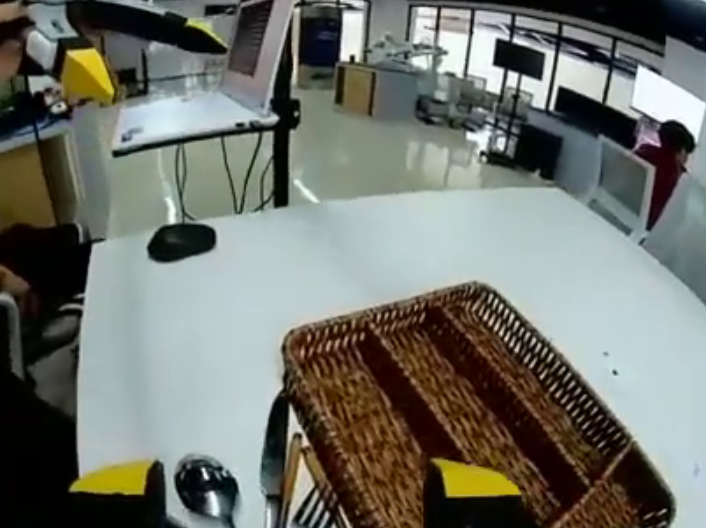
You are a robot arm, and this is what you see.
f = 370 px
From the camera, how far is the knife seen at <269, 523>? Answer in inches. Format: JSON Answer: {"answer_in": 8.5}
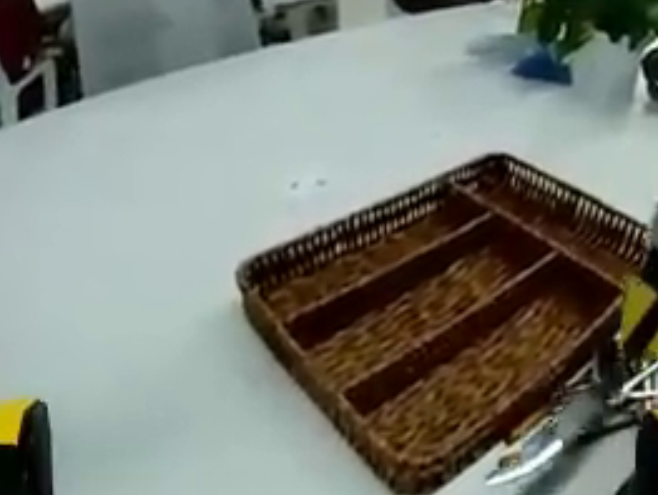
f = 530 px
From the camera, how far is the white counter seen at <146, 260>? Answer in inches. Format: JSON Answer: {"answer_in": 20.7}
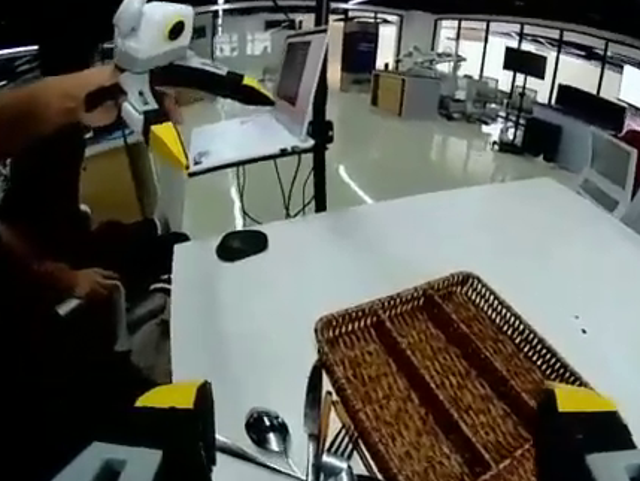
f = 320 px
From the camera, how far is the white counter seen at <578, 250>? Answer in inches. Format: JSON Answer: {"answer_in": 21.5}
